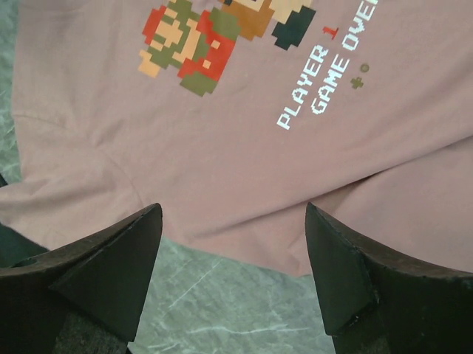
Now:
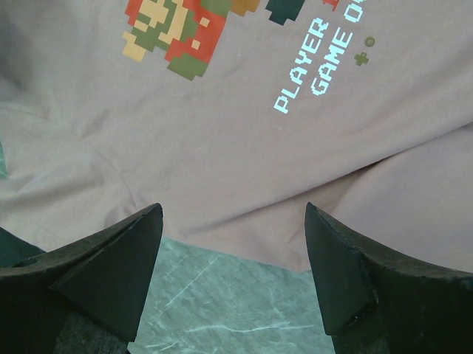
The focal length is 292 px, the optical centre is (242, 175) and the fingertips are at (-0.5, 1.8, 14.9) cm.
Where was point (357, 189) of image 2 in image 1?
[351, 201]
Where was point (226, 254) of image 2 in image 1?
[228, 259]
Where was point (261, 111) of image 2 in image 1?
[265, 127]
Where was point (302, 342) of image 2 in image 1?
[298, 344]
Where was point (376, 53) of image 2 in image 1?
[370, 78]
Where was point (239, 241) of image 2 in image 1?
[241, 246]
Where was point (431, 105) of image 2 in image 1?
[418, 126]
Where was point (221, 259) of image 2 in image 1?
[223, 263]
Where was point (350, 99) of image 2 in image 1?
[346, 118]
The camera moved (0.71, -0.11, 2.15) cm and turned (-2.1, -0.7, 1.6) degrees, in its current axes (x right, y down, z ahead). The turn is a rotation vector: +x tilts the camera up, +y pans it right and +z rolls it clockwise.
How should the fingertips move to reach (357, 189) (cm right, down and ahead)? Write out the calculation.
In image 1: (351, 201)
Lens distortion: small
Corrected for the turn = (351, 201) rotated by (2.1, 0.7, -1.6) degrees = (355, 187)
Shift in x = 355 - 357 = -2 px, too small to triangulate
Depth by eye ≈ 24.4 cm
Right of the camera = (x - centre x) · depth / focal length = (357 - 242) · 24.4 / 292 = 9.6 cm
Down from the camera = (y - centre y) · depth / focal length = (189 - 175) · 24.4 / 292 = 1.2 cm
Offset = (right, down, depth) - fingertips = (9.6, 1.2, 24.4) - (-0.5, 1.8, 14.9) = (10.1, -0.6, 9.5) cm
If I closed now, would that point be between the fingertips? no
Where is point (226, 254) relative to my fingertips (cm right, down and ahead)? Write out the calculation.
In image 1: (228, 259)
Lens distortion: small
Corrected for the turn = (228, 259) rotated by (2.1, 0.7, -1.6) degrees = (234, 248)
Shift in x = 234 - 226 = 8 px, too small to triangulate
Depth by eye ≈ 28.2 cm
Right of the camera = (x - centre x) · depth / focal length = (226 - 242) · 28.2 / 292 = -1.5 cm
Down from the camera = (y - centre y) · depth / focal length = (254 - 175) · 28.2 / 292 = 7.6 cm
Offset = (right, down, depth) - fingertips = (-1.5, 7.6, 28.2) - (-0.5, 1.8, 14.9) = (-1.0, 5.8, 13.3) cm
If I closed now, would that point be between the fingertips? no
